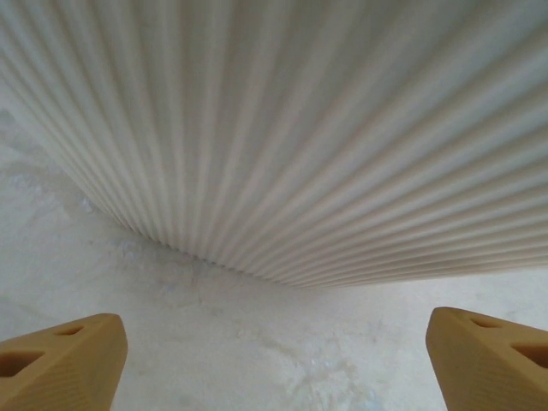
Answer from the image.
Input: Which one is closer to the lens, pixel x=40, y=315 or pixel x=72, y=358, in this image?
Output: It's pixel x=72, y=358.
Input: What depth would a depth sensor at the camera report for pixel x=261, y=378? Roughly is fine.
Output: About 17 cm.
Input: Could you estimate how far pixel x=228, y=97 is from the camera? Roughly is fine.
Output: Pixel x=228, y=97 sits about 6 cm away.
